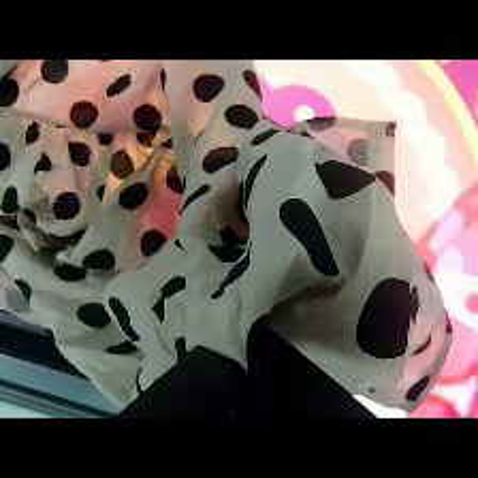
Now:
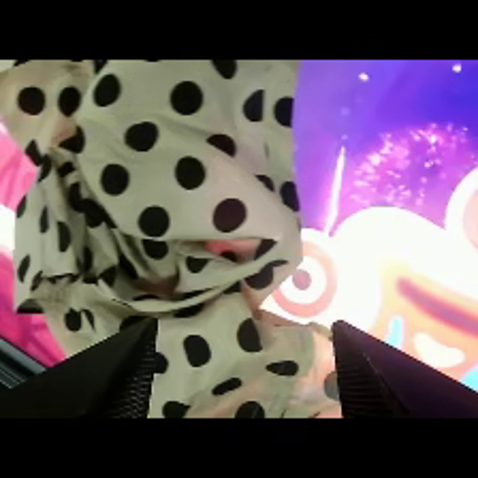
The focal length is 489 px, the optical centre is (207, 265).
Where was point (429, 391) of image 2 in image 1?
on the gripper
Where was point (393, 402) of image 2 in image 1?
on the gripper
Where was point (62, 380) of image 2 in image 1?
on the gripper
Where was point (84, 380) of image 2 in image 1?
on the gripper
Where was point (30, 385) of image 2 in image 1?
on the gripper
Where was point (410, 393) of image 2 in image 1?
on the gripper
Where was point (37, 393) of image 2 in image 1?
on the gripper
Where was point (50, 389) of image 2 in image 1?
on the gripper
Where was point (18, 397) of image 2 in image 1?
on the gripper
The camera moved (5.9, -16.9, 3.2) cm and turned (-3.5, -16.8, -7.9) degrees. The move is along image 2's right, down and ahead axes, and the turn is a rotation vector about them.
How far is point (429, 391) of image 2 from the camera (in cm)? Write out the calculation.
Same point in image 1: it moves with the camera, so can't triangulate
Depth ≈ 11.6 cm
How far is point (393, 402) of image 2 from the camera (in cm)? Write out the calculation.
Same point in image 1: it moves with the camera, so can't triangulate
Depth ≈ 12.8 cm
